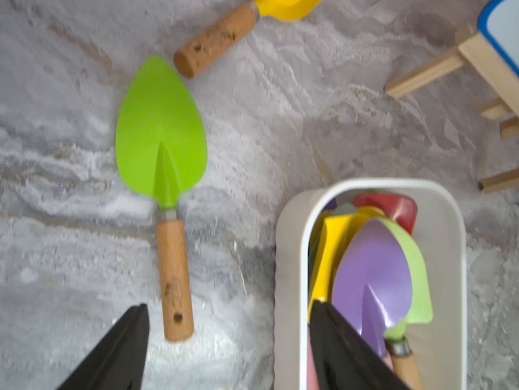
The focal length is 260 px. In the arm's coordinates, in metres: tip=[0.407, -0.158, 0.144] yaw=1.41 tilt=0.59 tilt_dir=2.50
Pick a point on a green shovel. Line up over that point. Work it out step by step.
Green shovel: pixel (161, 136)
Going straight down, the gripper lands at: (187, 243)
Offset right in the picture ≈ -0.021 m
Offset up in the picture ≈ 0.077 m
Picture right, in the arm's axes = (cos(yaw), sin(yaw)) = (cos(1.41), sin(1.41)) = (0.160, 0.987)
Picture up, in the arm's axes = (-sin(yaw), cos(yaw)) = (-0.987, 0.160)
Move = offset right × picture right + offset up × picture up = -0.021 × (0.160, 0.987) + 0.077 × (-0.987, 0.160) = (-0.079, -0.008) m
Target = tip + move = (0.407, -0.158) + (-0.079, -0.008) = (0.328, -0.166) m
Distance to move = √((-0.079)² + (-0.008)²) = 0.079 m
Lined up already (within 0.02 m)? 0.079 ≥ 0.02, so no
